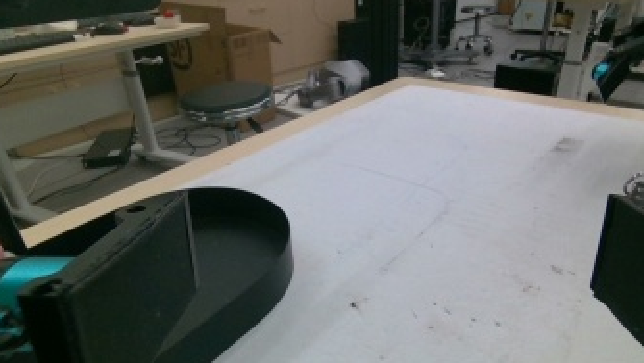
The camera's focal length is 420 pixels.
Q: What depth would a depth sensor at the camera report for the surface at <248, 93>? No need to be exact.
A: 1.4 m
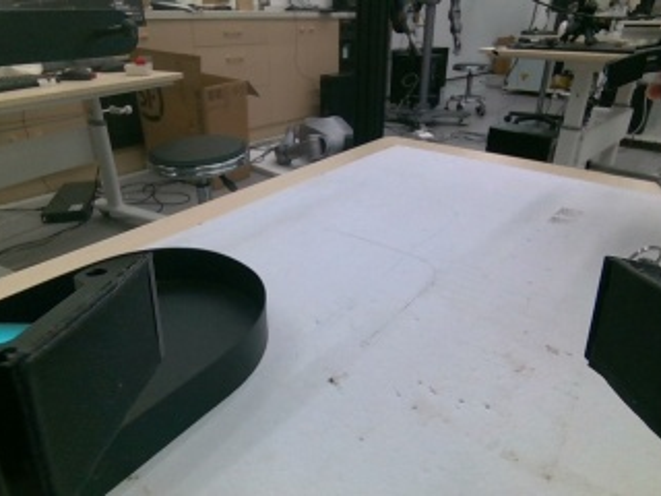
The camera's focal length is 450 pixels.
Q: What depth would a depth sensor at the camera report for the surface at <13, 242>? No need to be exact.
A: 1.8 m
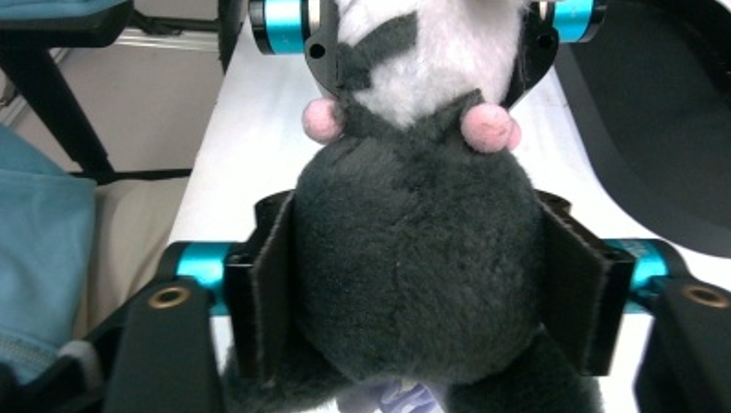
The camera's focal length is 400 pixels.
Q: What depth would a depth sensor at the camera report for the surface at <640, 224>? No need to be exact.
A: 0.3 m
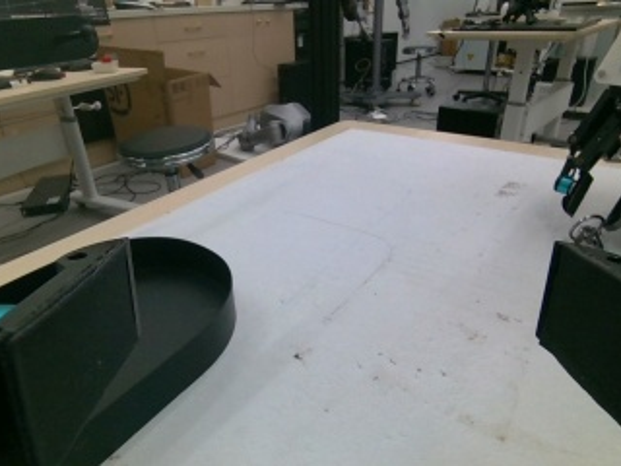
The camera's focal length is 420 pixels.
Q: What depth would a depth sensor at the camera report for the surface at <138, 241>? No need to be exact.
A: 0.3 m
